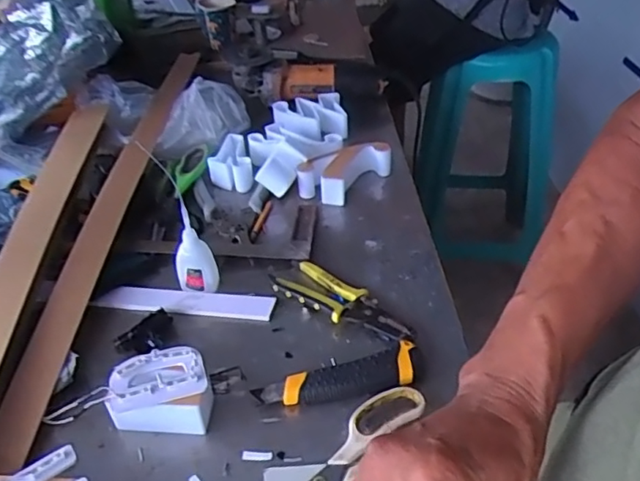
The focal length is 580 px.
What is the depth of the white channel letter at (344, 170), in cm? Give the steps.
Edge pixels: (298, 193), (391, 159)
Actual size ≈ 13.8 cm
Size in pixels = √((391 − 298)² + (193 − 159)²) = 99 px
Distance = focal length × actual size / size in pixels = 580 × 13.8 / 99 = 80.8 cm
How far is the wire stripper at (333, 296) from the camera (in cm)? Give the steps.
Edge pixels: (275, 274), (411, 341)
Actual size ≈ 16.3 cm
Size in pixels = √((411 − 275)² + (341 − 274)²) = 152 px
Distance = focal length × actual size / size in pixels = 580 × 16.3 / 152 = 62.2 cm
